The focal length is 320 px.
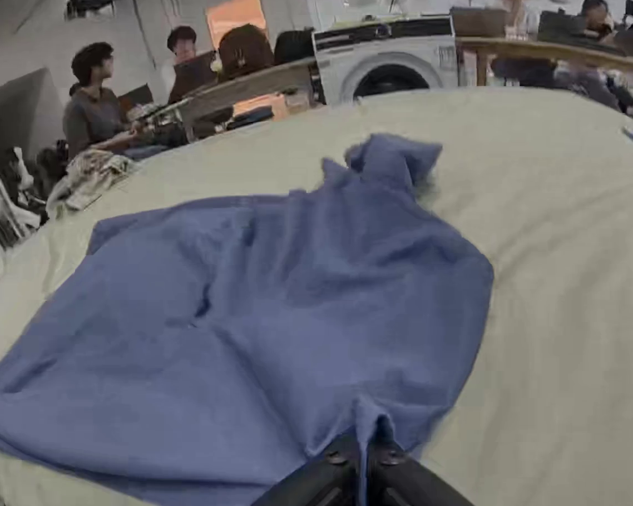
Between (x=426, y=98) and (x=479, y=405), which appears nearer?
(x=479, y=405)

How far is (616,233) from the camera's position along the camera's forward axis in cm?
19.7

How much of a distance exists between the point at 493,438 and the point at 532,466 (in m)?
0.025

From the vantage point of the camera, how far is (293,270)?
0.813ft

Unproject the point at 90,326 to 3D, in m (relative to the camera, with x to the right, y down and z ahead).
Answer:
(-0.215, 0.059, 0.247)

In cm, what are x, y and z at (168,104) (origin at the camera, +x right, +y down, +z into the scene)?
(-75.2, -76.1, 140.5)

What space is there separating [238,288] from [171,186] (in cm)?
46.5

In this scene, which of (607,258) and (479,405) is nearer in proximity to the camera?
(479,405)

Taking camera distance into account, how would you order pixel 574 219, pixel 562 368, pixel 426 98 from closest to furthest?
pixel 562 368 < pixel 574 219 < pixel 426 98

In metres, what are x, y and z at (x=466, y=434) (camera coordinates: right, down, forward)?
(0.072, 0.088, 0.125)

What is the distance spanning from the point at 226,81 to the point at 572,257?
1553 mm

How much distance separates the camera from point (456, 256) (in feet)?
0.695

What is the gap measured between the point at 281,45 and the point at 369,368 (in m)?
1.597

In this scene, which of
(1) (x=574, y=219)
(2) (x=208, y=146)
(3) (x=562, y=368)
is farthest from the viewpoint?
(2) (x=208, y=146)

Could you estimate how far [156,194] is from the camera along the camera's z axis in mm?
604

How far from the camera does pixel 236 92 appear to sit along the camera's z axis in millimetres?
1408

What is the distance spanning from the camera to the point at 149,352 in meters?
0.206

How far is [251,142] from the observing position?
0.730 metres

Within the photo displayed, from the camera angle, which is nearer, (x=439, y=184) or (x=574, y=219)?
(x=574, y=219)

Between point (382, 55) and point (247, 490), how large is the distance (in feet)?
4.718

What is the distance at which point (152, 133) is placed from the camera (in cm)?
161.2

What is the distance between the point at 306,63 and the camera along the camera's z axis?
1274mm

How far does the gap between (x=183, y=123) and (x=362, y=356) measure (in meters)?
1.906
